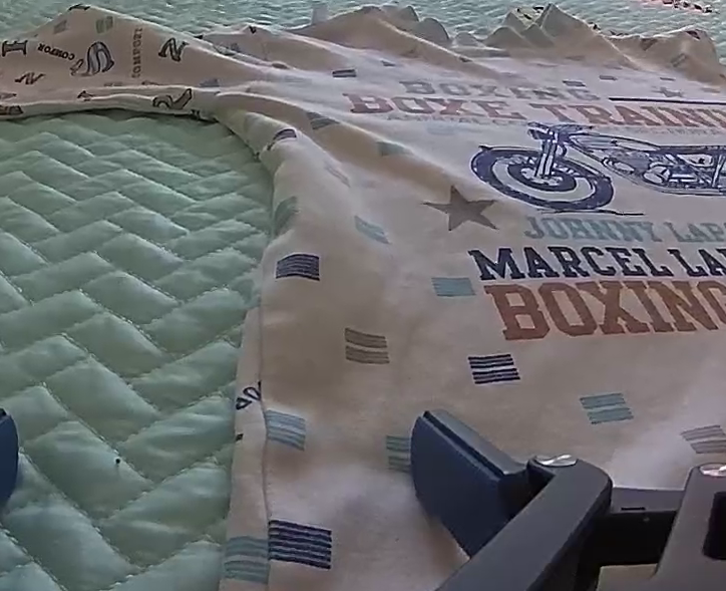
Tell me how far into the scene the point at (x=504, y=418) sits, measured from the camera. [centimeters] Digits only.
17.4
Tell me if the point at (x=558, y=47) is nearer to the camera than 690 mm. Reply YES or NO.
YES
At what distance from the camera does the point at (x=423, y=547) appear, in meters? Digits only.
0.142
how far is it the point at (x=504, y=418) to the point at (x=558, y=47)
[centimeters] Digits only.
38.3
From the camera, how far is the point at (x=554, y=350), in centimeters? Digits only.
19.7
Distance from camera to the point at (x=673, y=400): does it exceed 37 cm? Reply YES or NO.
NO
